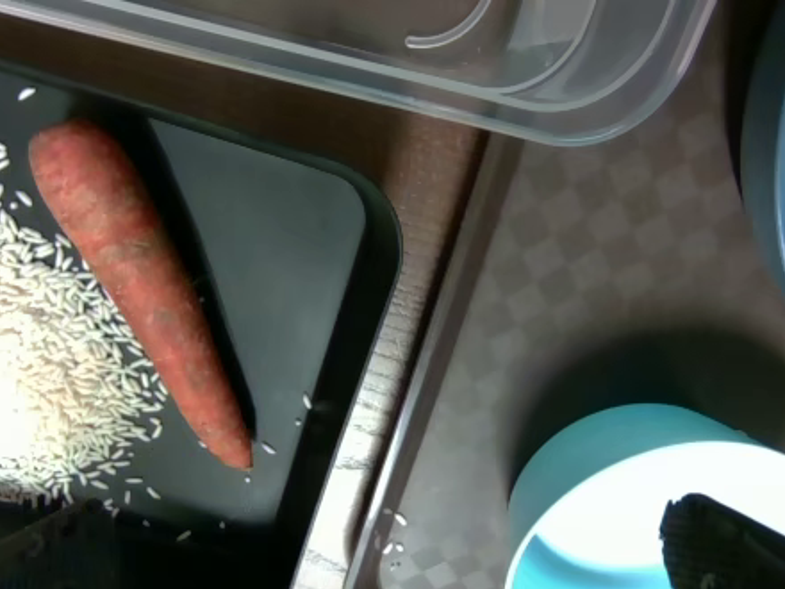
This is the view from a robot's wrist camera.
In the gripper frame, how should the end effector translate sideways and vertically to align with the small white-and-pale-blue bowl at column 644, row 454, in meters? Go 0.081 meters to the right and 0.044 meters down.
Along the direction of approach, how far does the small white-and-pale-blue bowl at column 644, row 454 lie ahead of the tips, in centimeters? Roughly 7.3 centimeters ahead of the tips.
